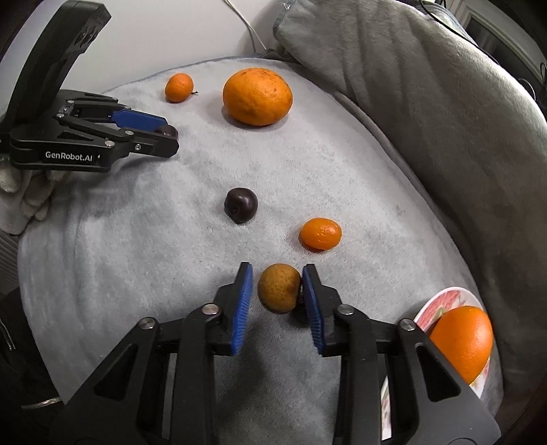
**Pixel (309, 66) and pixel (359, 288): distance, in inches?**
12.4

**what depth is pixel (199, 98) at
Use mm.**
217

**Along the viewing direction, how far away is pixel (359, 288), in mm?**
143

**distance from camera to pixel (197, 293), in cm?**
12.0

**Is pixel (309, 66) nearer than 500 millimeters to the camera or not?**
Yes.

